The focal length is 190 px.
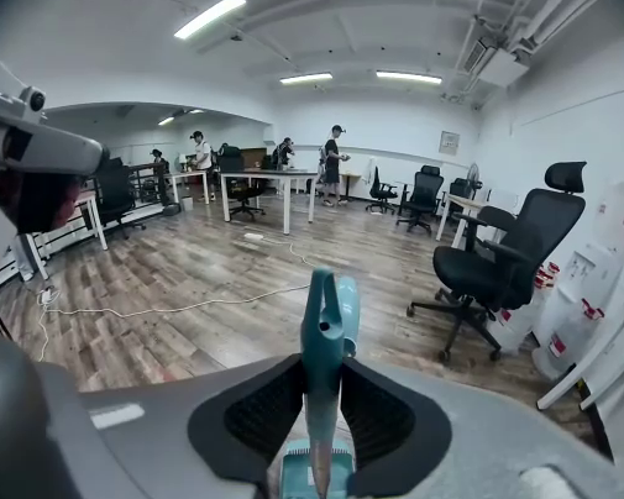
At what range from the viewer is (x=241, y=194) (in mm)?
2809

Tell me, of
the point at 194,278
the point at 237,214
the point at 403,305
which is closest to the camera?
the point at 403,305

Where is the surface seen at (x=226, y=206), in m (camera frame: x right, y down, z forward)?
(-1.309, -0.669, 2.746)

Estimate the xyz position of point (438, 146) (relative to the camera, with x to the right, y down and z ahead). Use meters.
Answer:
(3.007, -2.587, 3.733)

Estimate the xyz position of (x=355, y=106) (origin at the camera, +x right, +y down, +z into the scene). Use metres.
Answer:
(1.071, -3.751, 4.219)

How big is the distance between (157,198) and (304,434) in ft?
17.437

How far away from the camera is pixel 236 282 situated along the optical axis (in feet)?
4.540

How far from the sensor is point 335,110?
4471mm

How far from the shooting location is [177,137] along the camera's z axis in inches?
218.46

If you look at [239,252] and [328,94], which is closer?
[239,252]

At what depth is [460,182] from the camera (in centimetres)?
362.8

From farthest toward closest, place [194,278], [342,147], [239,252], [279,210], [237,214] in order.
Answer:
[342,147] > [279,210] > [237,214] > [239,252] > [194,278]

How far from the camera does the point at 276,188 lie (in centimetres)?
573.5

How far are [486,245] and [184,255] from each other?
7.725 feet

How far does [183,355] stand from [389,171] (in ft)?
17.354

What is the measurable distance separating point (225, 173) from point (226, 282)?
5.938 feet

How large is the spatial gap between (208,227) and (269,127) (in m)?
4.492

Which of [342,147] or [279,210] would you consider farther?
[342,147]

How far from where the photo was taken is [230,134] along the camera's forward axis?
5557mm

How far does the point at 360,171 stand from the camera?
4856mm

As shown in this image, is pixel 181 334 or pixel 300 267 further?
pixel 300 267

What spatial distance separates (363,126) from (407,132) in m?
1.106

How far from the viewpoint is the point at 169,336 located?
855mm
